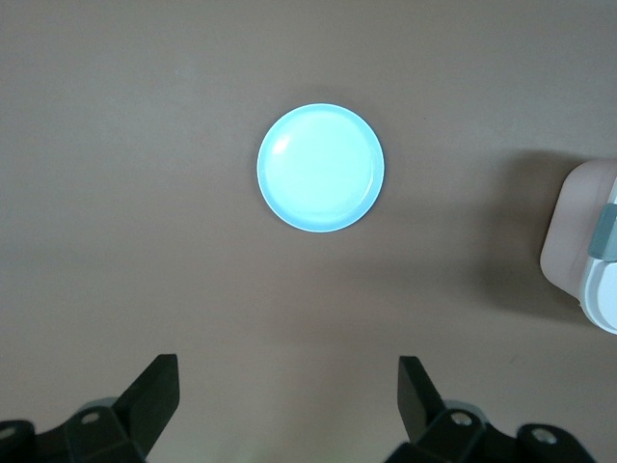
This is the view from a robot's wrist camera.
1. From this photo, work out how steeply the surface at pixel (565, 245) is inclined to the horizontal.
81°
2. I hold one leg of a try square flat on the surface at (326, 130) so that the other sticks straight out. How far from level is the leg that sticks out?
86°
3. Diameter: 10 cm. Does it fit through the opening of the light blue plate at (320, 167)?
yes
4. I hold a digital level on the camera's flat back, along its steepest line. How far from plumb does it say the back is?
80°
